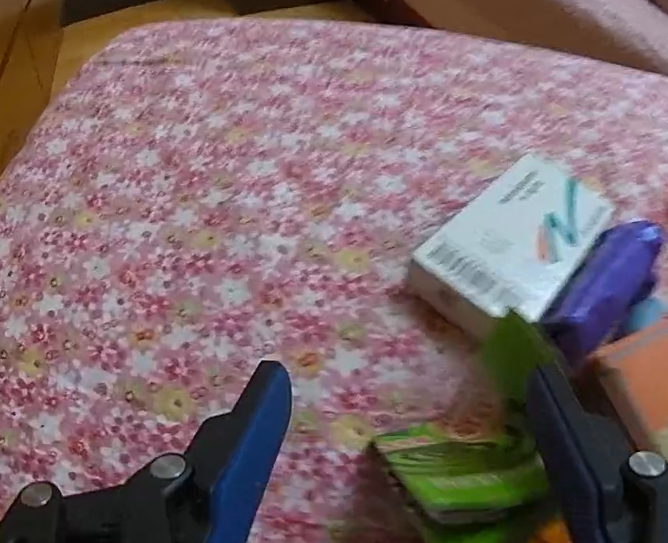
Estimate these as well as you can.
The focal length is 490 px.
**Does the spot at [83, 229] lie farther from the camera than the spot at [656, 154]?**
No

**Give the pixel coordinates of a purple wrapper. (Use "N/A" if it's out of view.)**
[602, 277]

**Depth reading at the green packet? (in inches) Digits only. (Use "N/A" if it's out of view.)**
4.3

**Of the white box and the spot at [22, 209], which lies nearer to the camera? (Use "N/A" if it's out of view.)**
white box

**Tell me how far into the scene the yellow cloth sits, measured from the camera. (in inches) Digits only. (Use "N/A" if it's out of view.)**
N/A

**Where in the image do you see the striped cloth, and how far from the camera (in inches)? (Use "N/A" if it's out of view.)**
N/A

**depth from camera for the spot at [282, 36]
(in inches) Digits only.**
11.9

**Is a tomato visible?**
No

